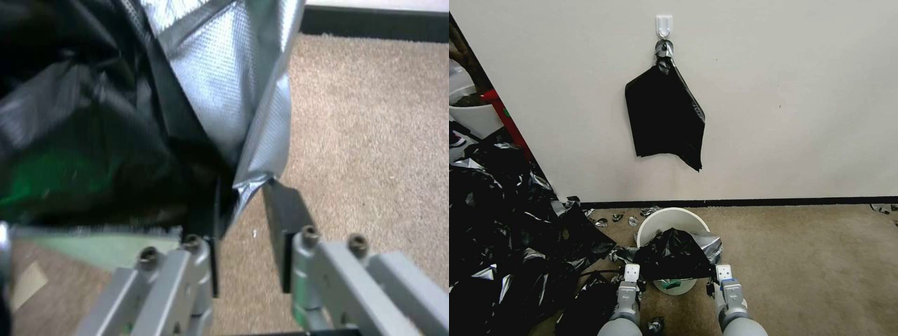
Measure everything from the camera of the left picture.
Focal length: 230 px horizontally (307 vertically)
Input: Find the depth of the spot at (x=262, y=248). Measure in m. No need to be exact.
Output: 0.33 meters.
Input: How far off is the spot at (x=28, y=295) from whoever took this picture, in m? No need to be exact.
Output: 0.30 meters.
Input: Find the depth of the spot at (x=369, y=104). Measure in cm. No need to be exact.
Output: 44 centimeters.
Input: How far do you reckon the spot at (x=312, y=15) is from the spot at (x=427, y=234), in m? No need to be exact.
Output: 0.41 meters.
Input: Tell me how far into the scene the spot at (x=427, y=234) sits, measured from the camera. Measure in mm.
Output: 350 millimeters.
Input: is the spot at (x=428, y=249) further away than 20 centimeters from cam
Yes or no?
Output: Yes.
